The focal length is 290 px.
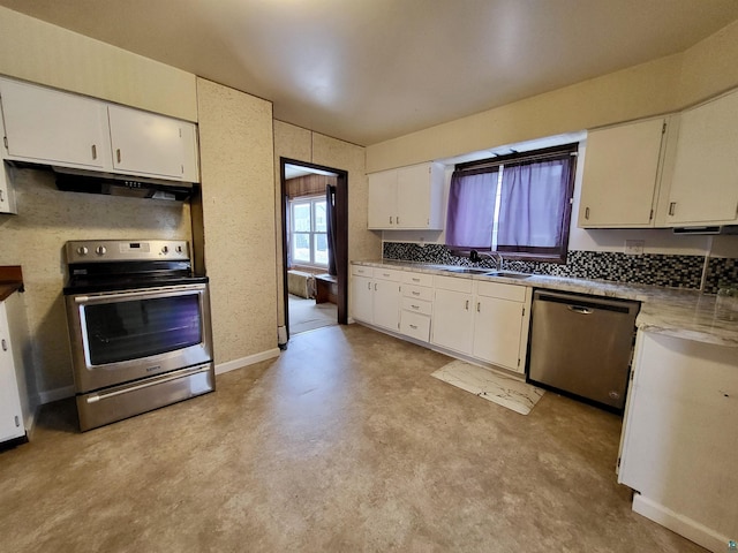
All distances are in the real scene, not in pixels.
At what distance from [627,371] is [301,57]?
10.6 feet

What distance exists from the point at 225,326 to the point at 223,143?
1.65 metres

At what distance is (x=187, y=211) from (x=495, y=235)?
3186 millimetres

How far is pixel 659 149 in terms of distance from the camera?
6.84ft

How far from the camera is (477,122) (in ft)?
9.71

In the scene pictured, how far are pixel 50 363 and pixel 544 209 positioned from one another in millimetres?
4449

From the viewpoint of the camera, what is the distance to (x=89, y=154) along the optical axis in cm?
202

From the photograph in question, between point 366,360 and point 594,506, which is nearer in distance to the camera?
point 594,506

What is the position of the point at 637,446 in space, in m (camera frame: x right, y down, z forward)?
(1.30, 0.82, 1.41)

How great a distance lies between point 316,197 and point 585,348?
5317mm

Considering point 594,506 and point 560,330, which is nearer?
point 594,506

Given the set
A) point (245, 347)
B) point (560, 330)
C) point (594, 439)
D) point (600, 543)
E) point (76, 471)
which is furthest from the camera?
point (245, 347)

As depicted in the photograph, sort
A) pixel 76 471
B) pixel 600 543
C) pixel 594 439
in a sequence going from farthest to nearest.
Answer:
1. pixel 594 439
2. pixel 76 471
3. pixel 600 543

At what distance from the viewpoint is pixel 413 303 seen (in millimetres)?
3410

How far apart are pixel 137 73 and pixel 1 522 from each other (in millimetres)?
2734

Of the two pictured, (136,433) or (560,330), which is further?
(560,330)

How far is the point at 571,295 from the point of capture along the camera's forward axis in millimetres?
2299

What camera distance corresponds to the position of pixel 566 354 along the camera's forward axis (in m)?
2.35

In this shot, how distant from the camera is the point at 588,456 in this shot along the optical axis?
1760 mm

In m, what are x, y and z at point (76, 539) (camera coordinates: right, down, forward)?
(-1.25, 1.13, 1.25)

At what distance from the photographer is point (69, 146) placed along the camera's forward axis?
1958 mm

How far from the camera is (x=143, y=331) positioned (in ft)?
7.02

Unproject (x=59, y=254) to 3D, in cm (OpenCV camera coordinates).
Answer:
(-234, -17, 220)
